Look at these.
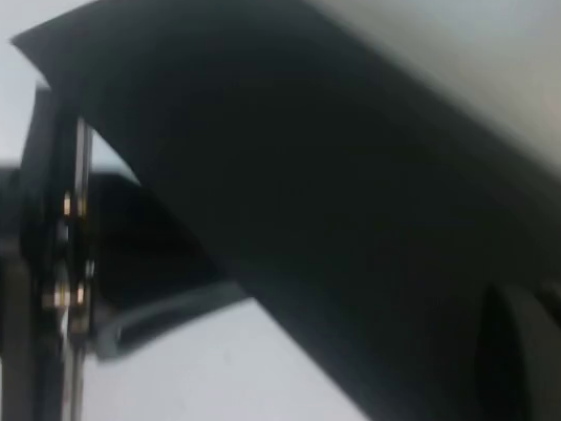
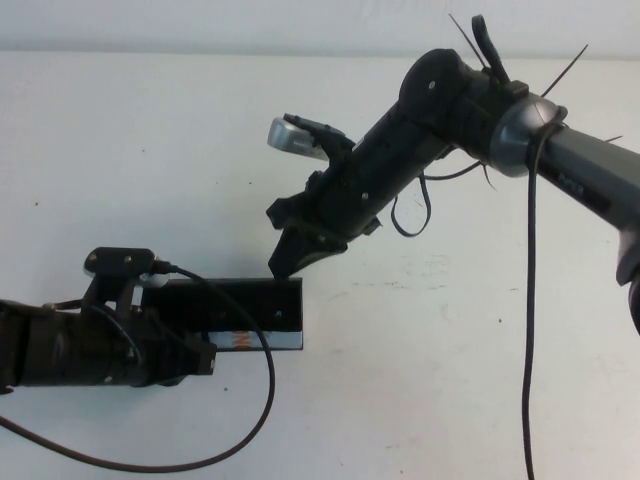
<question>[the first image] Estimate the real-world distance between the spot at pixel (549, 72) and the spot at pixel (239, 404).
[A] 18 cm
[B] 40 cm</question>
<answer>[A] 18 cm</answer>
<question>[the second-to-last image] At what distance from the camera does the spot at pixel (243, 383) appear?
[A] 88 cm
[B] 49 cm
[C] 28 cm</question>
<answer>[C] 28 cm</answer>
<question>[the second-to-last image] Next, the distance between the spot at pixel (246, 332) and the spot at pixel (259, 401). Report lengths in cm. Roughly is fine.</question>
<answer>3 cm</answer>
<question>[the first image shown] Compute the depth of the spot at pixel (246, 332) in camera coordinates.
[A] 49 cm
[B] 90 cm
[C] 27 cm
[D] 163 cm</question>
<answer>[C] 27 cm</answer>
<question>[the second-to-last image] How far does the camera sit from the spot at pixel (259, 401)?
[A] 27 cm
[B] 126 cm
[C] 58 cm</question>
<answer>[A] 27 cm</answer>
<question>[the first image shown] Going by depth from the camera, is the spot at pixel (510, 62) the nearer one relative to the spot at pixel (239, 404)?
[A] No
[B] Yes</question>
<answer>[B] Yes</answer>
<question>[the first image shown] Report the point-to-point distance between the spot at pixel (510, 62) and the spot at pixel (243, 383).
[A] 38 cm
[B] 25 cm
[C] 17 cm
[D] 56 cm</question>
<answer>[C] 17 cm</answer>
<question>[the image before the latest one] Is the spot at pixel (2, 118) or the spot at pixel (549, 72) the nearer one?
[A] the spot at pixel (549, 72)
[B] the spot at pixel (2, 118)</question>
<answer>[A] the spot at pixel (549, 72)</answer>
